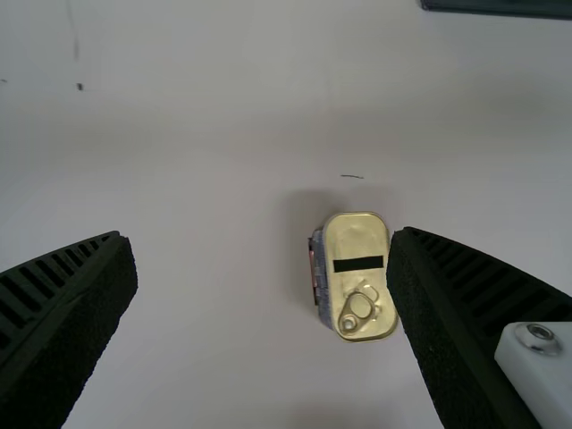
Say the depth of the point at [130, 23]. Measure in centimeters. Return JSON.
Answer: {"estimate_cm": 32.0}
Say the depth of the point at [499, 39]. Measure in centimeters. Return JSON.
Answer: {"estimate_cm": 40.6}
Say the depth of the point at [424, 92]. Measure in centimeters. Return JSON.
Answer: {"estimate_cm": 37.5}
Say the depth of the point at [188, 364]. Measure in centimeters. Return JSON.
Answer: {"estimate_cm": 28.1}
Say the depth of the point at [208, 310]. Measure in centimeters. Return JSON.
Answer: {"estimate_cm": 29.1}
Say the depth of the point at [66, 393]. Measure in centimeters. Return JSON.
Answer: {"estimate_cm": 7.8}
